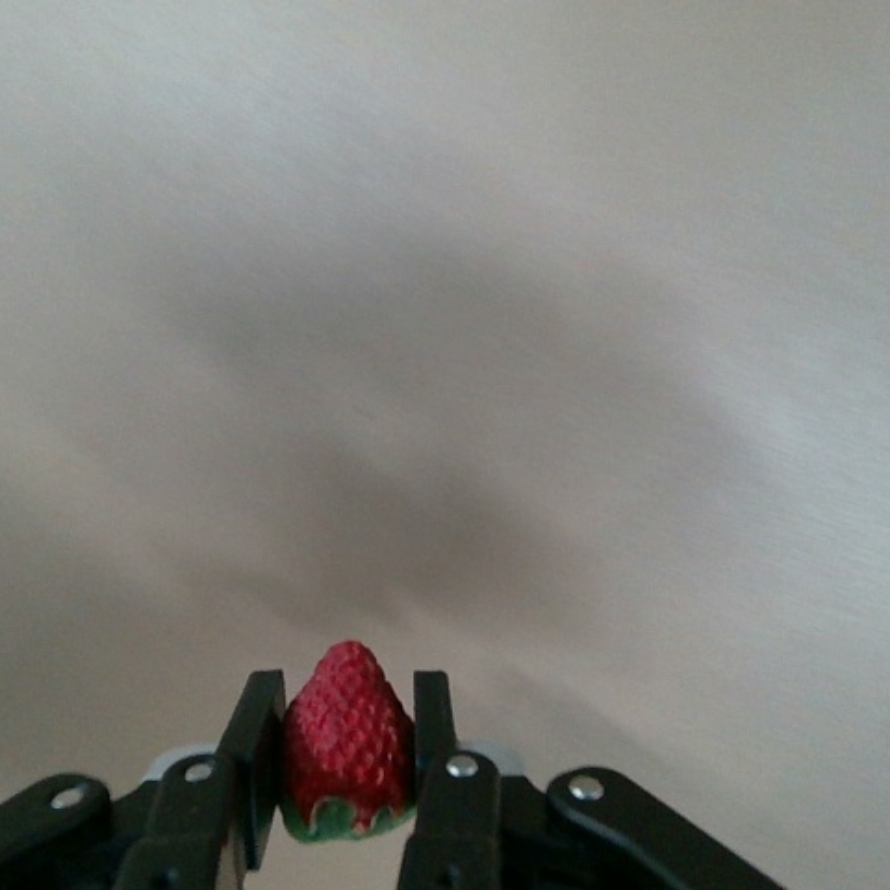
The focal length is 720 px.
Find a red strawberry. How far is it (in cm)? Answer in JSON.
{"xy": [349, 740], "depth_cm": 13.4}
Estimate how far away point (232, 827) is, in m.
0.106
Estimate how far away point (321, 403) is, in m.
0.205
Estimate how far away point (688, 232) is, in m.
0.174
